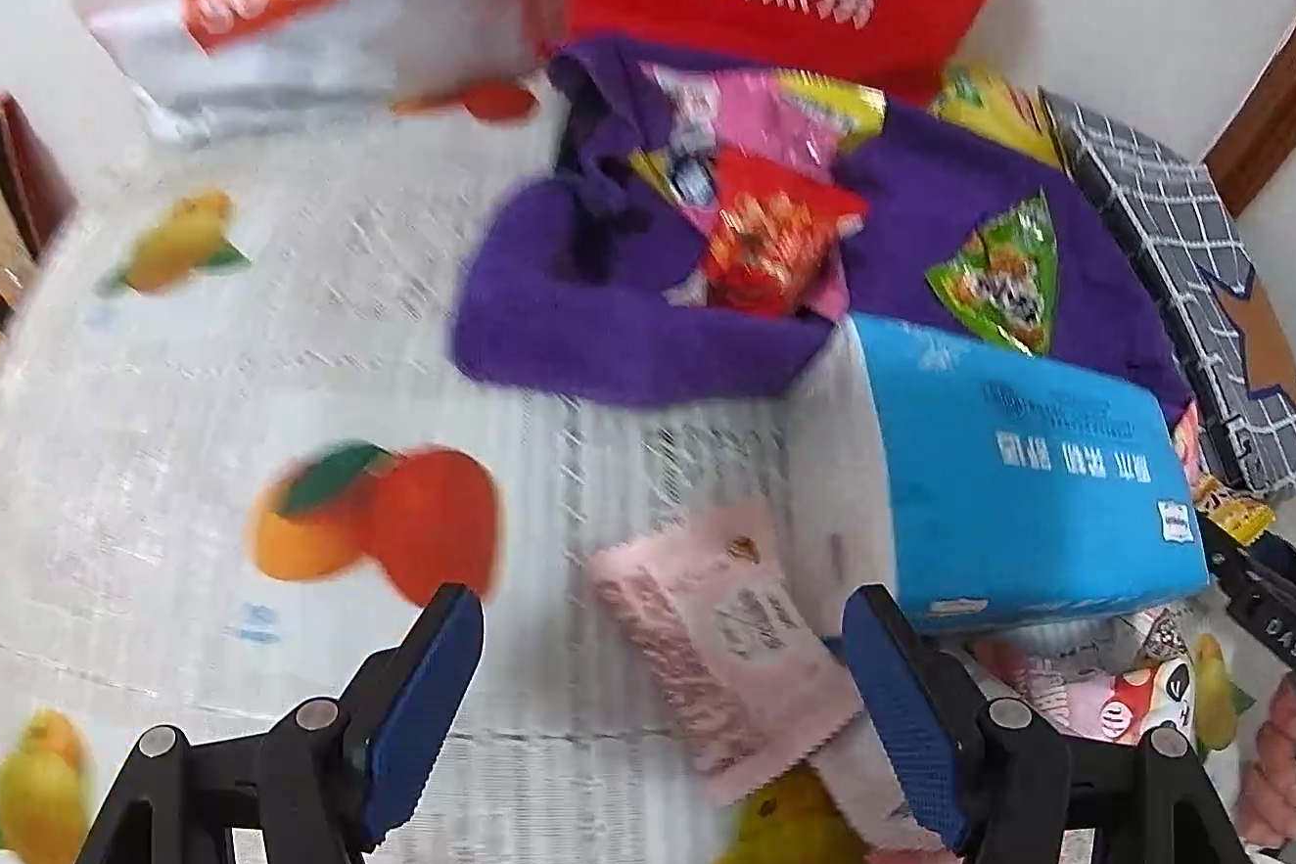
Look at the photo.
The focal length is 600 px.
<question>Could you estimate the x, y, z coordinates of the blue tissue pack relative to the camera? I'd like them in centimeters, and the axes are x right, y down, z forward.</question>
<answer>(10.1, 1.3, 14.4)</answer>
